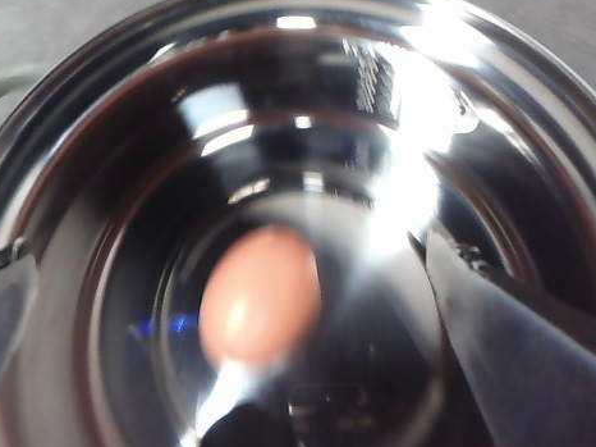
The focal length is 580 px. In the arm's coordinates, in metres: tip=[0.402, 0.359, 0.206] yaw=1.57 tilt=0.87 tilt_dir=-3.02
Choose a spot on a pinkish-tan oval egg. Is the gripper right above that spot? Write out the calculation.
Pinkish-tan oval egg: at (260, 295)
Where the gripper would land: (270, 335)
Error right in the image ≈ -0.003 m
Error up in the image ≈ 0.014 m
Image right, in the arm's axes = (cos(yaw), sin(yaw)) = (cos(1.57), sin(1.57)) = (0.001, 1.000)
Image up, in the arm's axes = (-sin(yaw), cos(yaw)) = (-1.000, 0.001)
Move = error right * image right + error up * image up = -0.003 * (0.001, 1.000) + 0.014 * (-1.000, 0.001) = (-0.014, -0.003) m
Goal = tip + move = (0.402, 0.359) + (-0.014, -0.003) = (0.388, 0.356) m
Distance to move = sqrt((-0.014)^2 + (-0.003)^2) = 0.014 m
Lined up (within 0.02 m)? 0.014 < 0.02, so yes
